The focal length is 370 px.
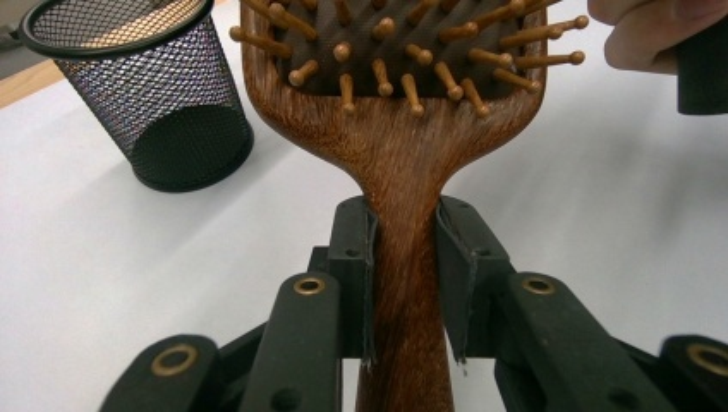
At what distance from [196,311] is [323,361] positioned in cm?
16.2

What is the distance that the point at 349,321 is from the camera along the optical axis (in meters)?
0.07

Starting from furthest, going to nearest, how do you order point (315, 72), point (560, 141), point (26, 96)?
point (26, 96) → point (560, 141) → point (315, 72)

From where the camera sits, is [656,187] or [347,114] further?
[656,187]

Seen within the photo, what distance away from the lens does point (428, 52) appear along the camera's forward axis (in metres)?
0.08

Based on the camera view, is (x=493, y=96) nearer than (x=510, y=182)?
Yes

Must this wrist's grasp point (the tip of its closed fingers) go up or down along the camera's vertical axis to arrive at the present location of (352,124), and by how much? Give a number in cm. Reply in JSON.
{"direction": "up", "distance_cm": 2.7}

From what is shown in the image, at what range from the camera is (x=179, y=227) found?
8.70 inches

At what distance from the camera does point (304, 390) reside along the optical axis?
1.82 inches

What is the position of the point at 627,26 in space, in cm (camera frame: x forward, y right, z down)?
(12.6, 8.9, -6.1)

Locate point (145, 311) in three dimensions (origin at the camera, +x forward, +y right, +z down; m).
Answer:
(0.189, -0.112, 0.054)

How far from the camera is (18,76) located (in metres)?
0.36

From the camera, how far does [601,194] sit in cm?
22.1

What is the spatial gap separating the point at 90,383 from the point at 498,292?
0.628 feet

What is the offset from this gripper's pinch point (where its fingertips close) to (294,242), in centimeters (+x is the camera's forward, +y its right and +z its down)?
(9.7, -4.9, 1.3)

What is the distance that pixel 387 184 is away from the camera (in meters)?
0.09

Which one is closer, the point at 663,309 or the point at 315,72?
the point at 315,72

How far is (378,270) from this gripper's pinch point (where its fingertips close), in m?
0.03

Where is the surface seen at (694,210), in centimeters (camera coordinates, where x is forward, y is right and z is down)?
(21.1, 18.8, 0.2)

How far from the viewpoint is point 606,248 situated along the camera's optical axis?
0.20 m

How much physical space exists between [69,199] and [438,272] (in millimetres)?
257

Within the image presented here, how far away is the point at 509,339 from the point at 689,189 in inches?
9.07

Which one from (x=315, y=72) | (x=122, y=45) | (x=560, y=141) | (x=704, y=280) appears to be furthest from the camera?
(x=560, y=141)

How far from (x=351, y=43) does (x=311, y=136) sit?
0.075 feet

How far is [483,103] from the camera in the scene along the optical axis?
8.3 cm

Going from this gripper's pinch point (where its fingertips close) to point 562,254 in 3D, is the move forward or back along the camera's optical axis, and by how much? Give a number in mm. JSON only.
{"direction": "forward", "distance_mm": 85}

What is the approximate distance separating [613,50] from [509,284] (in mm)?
119
